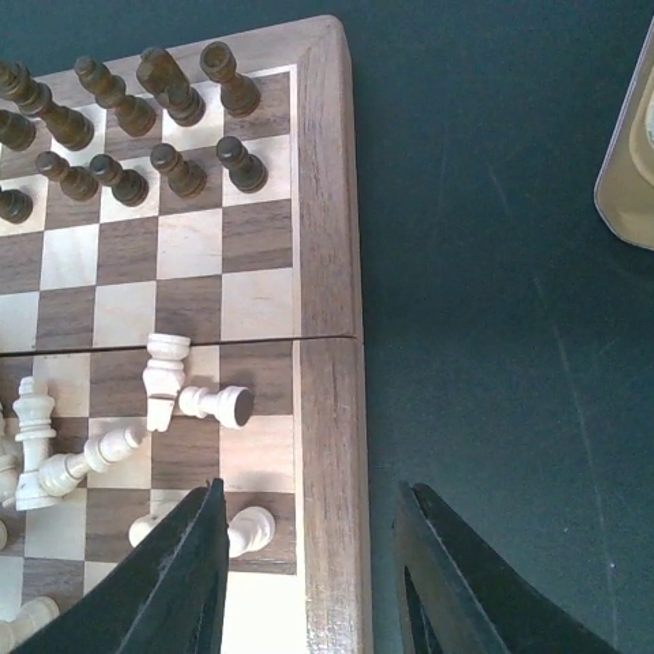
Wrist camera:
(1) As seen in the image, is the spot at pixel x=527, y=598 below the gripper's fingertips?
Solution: Yes.
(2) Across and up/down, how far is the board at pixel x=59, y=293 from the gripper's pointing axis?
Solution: The sideways and vertical offset from the gripper's axis to the board at pixel x=59, y=293 is 11.3 cm to the left and 2.0 cm down.
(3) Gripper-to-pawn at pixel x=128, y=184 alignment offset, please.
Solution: Adjust 7.8 cm to the left and 2.7 cm up.
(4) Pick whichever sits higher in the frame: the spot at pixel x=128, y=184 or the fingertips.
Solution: The spot at pixel x=128, y=184 is higher in the frame.
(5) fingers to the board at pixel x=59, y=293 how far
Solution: About 19.1 cm from the board at pixel x=59, y=293.
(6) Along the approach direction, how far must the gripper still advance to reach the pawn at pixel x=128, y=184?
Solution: Estimated 16.2 cm.
